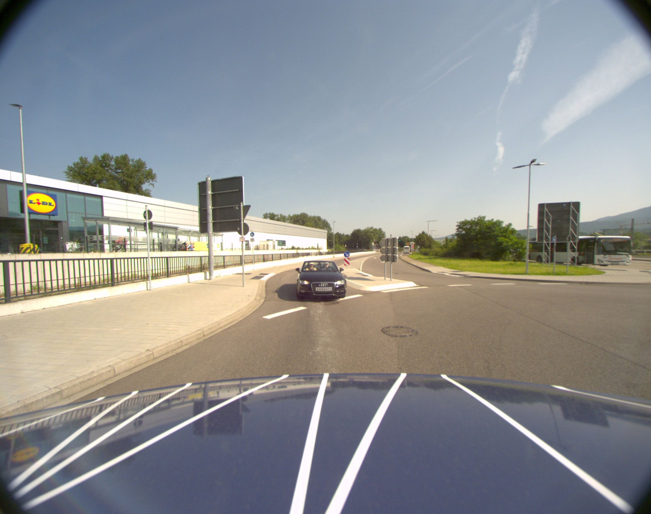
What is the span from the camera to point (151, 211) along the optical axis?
28833mm

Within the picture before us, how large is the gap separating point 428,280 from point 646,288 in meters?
10.4

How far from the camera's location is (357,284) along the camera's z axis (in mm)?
12248

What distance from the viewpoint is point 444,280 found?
51.6ft

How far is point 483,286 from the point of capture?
12.7 meters

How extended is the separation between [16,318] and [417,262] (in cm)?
3568

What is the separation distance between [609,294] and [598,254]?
18.2m

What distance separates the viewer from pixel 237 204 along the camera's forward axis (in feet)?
39.7

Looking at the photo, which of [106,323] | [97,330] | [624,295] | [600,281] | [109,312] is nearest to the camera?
[97,330]

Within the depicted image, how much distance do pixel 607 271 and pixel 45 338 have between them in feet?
98.7

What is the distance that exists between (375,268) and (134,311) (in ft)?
76.0

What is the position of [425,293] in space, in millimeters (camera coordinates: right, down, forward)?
(4461, 1533, 10362)

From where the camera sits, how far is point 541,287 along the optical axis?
1234cm

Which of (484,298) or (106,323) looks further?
(484,298)

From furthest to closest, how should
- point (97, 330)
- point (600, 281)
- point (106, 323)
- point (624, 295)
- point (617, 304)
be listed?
1. point (600, 281)
2. point (624, 295)
3. point (617, 304)
4. point (106, 323)
5. point (97, 330)

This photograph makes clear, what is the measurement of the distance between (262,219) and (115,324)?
45094mm

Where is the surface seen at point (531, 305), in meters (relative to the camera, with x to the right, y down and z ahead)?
(6.96, 1.55, 7.76)

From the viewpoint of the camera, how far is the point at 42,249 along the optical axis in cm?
1294

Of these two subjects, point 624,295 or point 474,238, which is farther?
point 474,238

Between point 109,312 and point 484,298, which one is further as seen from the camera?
point 484,298

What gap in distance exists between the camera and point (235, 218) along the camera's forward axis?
12166mm

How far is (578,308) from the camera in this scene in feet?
23.9

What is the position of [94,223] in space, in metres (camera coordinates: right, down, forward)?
(-17.99, -2.75, 17.71)
